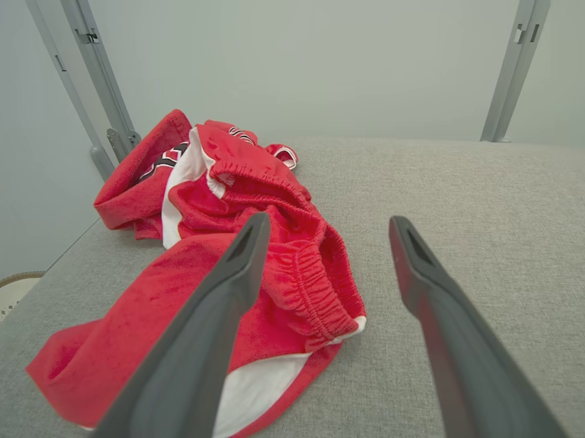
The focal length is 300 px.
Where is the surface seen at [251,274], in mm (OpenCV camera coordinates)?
(-11, 16, 85)

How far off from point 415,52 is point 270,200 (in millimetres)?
573

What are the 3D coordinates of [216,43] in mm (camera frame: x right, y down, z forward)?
(-171, -394, 661)

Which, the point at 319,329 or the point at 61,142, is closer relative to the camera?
the point at 319,329

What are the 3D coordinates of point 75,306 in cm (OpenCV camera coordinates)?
(-17.2, 7.0, 24.6)

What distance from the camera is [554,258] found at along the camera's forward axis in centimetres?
22.3

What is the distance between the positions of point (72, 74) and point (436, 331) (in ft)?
2.916

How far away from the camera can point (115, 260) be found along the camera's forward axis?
0.916 feet

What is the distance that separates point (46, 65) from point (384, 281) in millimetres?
787

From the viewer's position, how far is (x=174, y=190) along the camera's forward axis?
0.793 feet

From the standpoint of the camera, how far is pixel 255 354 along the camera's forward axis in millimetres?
161

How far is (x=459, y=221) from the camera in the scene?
266 millimetres

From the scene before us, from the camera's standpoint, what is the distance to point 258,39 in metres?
0.639

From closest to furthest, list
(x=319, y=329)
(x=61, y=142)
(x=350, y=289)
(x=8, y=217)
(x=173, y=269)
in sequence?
(x=319, y=329), (x=173, y=269), (x=350, y=289), (x=8, y=217), (x=61, y=142)

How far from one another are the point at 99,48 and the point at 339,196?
0.754m

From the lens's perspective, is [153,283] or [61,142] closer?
[153,283]

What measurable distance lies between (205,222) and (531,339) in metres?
0.240

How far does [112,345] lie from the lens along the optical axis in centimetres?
15.6

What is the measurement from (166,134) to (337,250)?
0.213 meters

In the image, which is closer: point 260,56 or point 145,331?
point 145,331

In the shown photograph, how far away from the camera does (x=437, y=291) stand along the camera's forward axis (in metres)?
0.072

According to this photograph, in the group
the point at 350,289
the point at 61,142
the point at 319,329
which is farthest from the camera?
the point at 61,142

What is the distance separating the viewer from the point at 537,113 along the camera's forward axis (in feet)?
2.050
